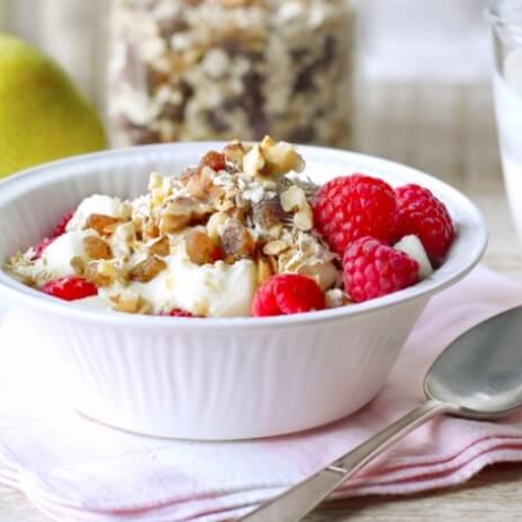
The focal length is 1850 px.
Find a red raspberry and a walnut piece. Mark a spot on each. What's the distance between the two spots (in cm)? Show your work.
Red raspberry: at (354, 210), depth ≈ 53.8 cm
Walnut piece: at (297, 207), depth ≈ 54.3 cm
Offset in the image plane ≈ 1.6 cm
Depth offset = 54.3 - 53.8 = 0.5 cm
Total distance = sqrt(offset in the image plane^2 + depth offset^2) = sqrt(1.6^2 + 0.5^2) = 1.7 cm
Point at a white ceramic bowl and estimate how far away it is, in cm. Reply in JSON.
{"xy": [201, 352], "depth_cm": 50.6}
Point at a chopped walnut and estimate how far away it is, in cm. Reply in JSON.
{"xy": [183, 213], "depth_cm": 54.1}
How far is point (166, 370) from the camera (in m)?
0.51
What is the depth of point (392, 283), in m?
0.52
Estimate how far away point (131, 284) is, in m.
0.53
